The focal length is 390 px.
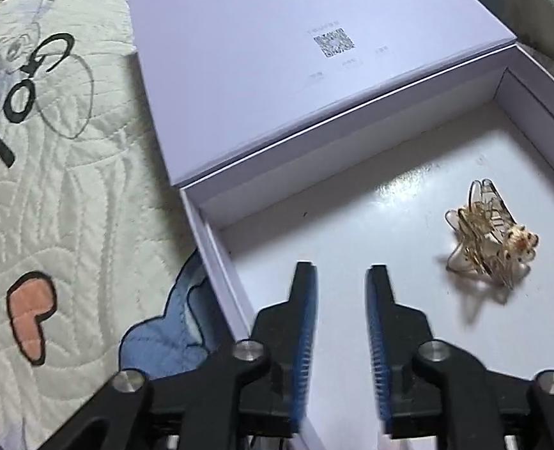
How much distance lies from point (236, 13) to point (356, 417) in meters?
0.252

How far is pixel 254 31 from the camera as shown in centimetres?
22.0

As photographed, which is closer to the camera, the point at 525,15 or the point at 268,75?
the point at 268,75

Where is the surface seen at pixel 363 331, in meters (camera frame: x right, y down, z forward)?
(0.045, 0.058, 0.202)

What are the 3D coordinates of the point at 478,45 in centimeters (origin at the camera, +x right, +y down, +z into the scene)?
(11.9, -10.6, 19.3)

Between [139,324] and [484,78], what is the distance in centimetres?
26.2

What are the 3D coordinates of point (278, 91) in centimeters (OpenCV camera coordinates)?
(0.0, -7.0, 20.0)

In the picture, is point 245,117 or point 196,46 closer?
point 245,117

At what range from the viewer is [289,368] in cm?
8.1

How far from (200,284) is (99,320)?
0.071m

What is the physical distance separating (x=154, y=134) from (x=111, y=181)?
0.046 metres

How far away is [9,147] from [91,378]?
0.220 m

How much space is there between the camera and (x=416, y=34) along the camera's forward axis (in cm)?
20.1

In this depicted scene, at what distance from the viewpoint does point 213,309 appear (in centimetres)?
22.2

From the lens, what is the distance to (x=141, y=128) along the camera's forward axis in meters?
0.275

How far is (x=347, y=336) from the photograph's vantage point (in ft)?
0.666

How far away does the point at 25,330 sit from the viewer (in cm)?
22.9

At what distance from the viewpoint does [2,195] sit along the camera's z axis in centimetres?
27.5

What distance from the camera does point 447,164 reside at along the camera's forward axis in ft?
0.752

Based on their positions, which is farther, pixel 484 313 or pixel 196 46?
pixel 196 46

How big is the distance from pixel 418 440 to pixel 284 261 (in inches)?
4.94
